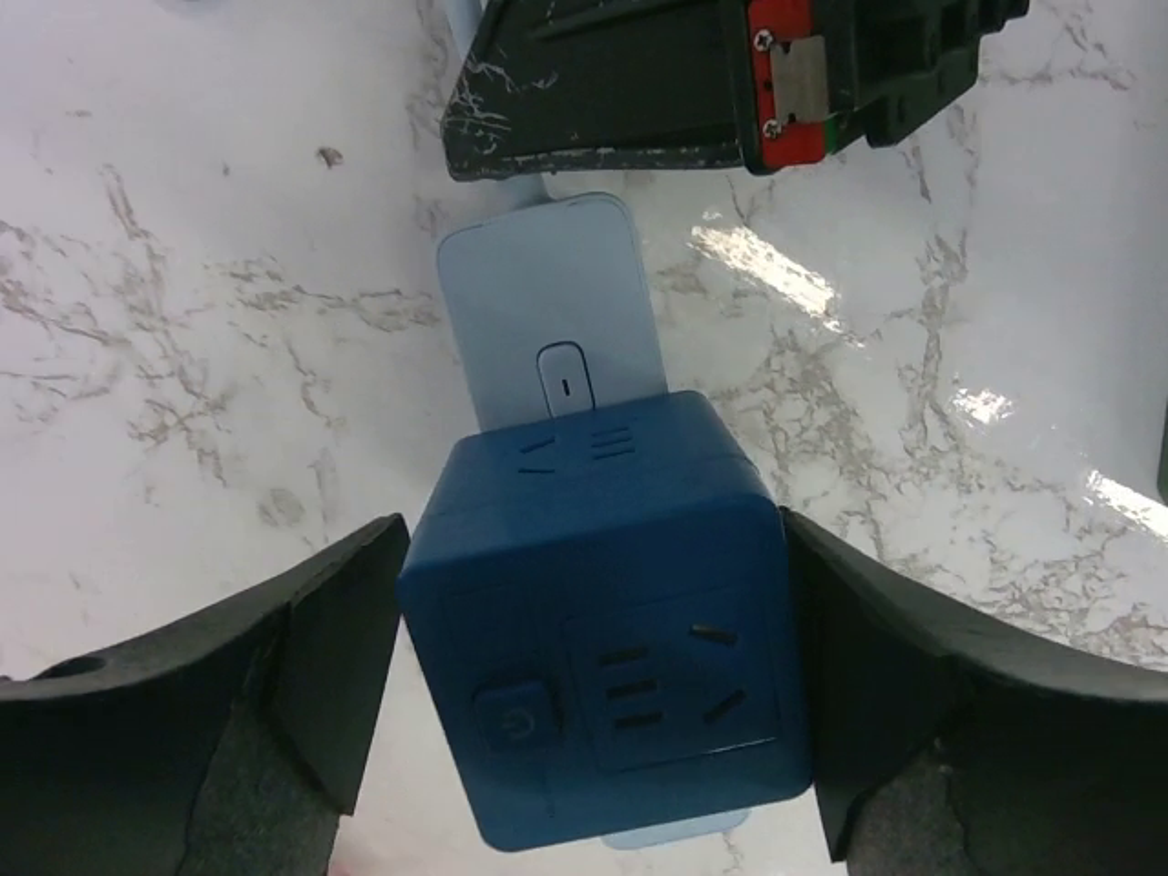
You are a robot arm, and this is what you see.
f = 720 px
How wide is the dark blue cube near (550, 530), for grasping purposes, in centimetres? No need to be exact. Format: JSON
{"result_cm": 6}

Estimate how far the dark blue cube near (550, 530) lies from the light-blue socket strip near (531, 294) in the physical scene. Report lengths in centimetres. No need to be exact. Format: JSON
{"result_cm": 6}

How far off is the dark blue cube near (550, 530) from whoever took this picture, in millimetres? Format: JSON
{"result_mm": 107}

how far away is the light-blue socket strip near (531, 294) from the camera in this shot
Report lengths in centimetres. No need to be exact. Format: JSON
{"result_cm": 15}

